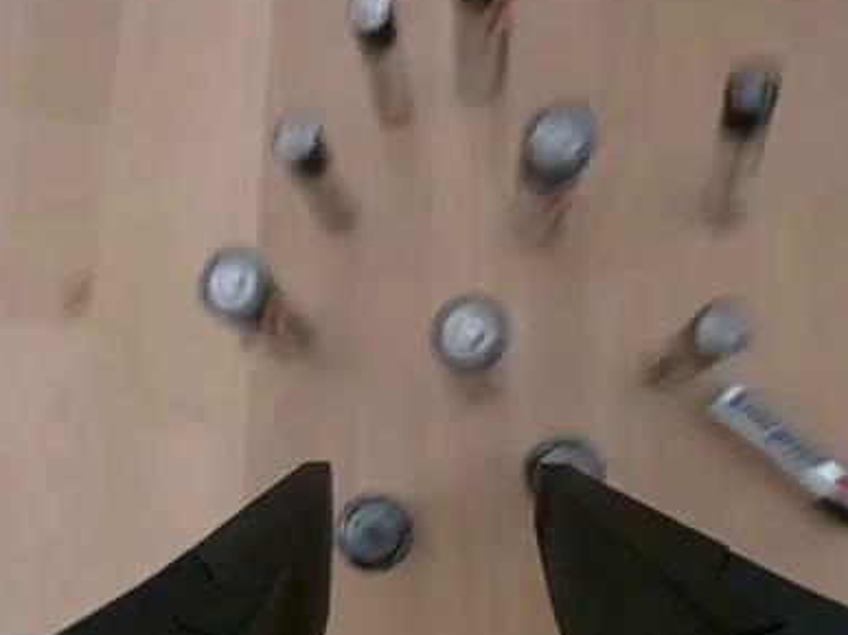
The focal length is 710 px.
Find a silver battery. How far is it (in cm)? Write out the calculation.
Pixel: (562, 130)
Edge pixels: (520, 168), (579, 176)
Apparent span = √((579 - 520)² + (176 - 168)²) = 60 px
Actual span ≈ 1.2 cm
Distance from the camera = focal length · actual span / apparent span = 710 · 1.2 / 60 = 14.2 cm
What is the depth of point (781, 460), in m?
0.16
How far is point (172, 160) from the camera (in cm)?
20.2
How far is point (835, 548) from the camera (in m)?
0.16
